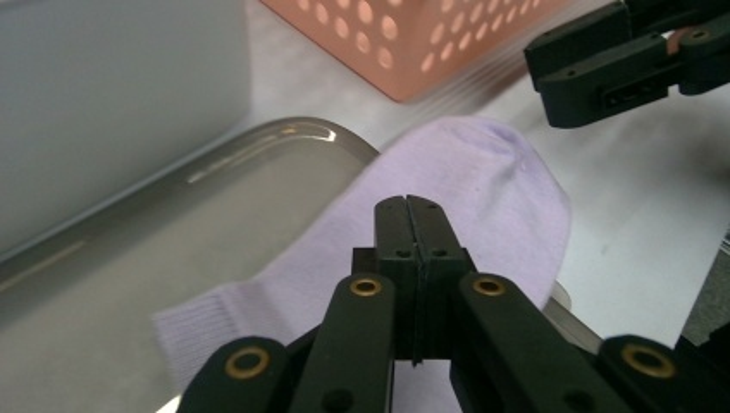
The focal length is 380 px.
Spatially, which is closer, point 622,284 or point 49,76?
point 49,76

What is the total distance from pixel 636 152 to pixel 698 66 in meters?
0.08

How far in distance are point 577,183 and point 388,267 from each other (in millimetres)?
150

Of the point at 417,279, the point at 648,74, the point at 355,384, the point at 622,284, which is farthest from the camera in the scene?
the point at 622,284

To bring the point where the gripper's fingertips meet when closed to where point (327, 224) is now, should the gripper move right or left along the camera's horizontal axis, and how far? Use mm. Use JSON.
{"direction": "left", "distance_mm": 24}

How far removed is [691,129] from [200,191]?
0.26m

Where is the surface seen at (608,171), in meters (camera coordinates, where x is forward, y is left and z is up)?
(0.182, -0.119, 0.018)

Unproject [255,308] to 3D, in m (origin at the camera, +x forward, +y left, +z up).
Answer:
(0.122, 0.036, -0.033)

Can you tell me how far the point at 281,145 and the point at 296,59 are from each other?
0.06 meters

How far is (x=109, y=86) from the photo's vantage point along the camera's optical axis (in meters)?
0.11

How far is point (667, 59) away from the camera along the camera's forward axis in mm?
125

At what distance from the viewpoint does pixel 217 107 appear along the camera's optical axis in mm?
150

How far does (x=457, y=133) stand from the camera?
157mm

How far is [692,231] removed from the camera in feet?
0.55

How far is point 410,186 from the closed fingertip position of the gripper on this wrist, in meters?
0.04

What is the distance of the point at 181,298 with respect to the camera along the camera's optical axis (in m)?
0.12

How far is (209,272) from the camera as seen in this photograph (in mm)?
131

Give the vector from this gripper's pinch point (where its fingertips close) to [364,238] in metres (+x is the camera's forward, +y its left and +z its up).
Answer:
(0.022, 0.010, -0.004)

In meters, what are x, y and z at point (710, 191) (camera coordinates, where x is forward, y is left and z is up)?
(0.180, -0.168, 0.007)

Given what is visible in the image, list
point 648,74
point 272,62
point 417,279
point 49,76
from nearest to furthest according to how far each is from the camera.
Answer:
1. point 417,279
2. point 49,76
3. point 648,74
4. point 272,62

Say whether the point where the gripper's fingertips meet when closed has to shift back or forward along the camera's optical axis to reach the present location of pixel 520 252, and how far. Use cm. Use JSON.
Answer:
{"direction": "forward", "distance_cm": 1.9}

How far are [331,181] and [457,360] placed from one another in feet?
0.35

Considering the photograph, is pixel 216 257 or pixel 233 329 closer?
pixel 233 329

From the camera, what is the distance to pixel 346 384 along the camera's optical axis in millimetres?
40

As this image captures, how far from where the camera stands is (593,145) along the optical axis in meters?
0.19

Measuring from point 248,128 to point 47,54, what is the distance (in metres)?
0.08
